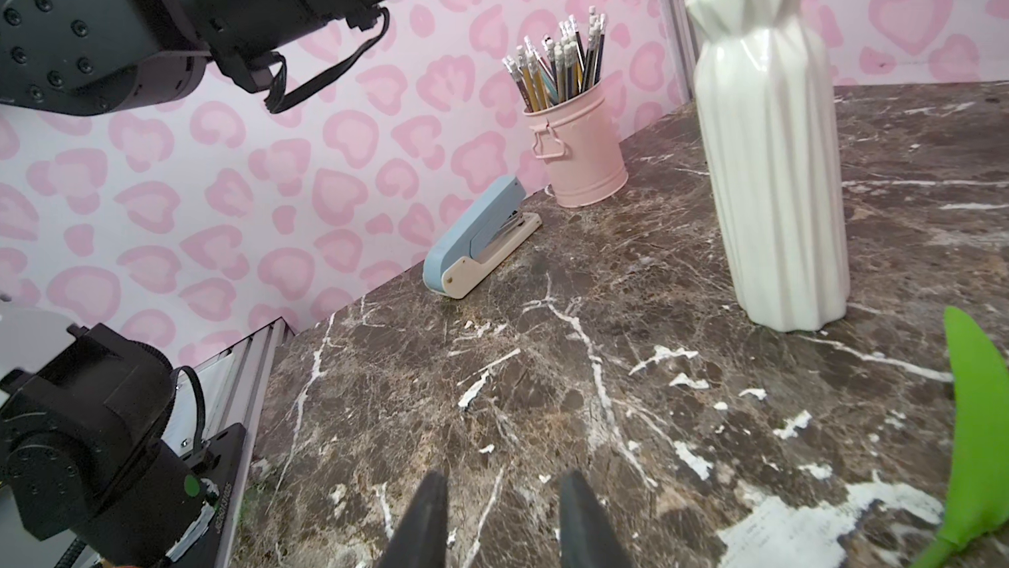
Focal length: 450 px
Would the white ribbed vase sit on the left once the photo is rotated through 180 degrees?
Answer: Yes
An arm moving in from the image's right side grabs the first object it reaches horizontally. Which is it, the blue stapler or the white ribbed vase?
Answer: The white ribbed vase
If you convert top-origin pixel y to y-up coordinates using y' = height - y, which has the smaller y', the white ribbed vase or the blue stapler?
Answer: The blue stapler
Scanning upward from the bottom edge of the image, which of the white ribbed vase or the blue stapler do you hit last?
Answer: The white ribbed vase
